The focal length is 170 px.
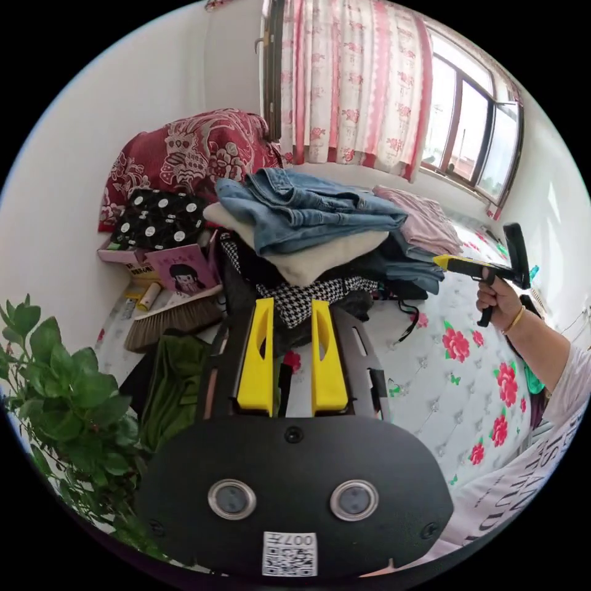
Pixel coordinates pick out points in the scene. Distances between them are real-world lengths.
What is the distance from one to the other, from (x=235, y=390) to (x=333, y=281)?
30.3 cm

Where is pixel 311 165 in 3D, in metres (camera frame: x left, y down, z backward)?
(-0.120, -1.074, -1.139)

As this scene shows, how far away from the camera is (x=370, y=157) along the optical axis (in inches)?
40.55

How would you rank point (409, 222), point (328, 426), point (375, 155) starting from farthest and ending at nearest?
point (375, 155), point (409, 222), point (328, 426)

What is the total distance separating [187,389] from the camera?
0.250 metres

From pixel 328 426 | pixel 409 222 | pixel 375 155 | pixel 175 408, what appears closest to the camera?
pixel 328 426

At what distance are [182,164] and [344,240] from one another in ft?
1.997

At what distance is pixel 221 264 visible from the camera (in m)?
0.488

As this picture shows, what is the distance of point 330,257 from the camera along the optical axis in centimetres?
26.0

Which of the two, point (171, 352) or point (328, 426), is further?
point (171, 352)

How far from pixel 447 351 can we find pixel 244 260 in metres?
0.673

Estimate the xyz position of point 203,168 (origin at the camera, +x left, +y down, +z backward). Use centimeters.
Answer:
(30.9, -43.6, -42.7)

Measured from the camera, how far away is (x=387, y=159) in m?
1.021

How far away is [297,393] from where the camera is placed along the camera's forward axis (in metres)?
0.386

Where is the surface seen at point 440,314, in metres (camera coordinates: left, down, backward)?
(-0.561, 0.053, -0.538)

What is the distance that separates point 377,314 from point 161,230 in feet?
2.444

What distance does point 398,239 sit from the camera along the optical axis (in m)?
0.399

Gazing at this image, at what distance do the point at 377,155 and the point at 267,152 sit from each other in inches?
34.50

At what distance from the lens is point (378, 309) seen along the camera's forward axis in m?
0.548

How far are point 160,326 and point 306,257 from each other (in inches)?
18.12

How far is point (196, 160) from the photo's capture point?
0.403 m

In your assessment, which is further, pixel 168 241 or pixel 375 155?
pixel 375 155
